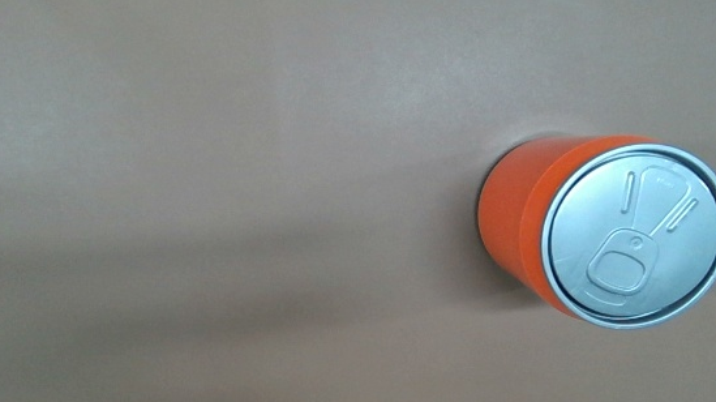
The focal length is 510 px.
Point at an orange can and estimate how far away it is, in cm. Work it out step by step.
Pixel: (613, 226)
Edges: (605, 136), (605, 326)
Apparent size = 326 − 136 = 190 px
Real size ≈ 17.0 cm
Depth = focal length × real size / apparent size = 510 × 17.0 / 190 = 45.6 cm
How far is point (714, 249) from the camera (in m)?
0.435
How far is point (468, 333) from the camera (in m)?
0.671
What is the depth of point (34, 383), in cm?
71.0
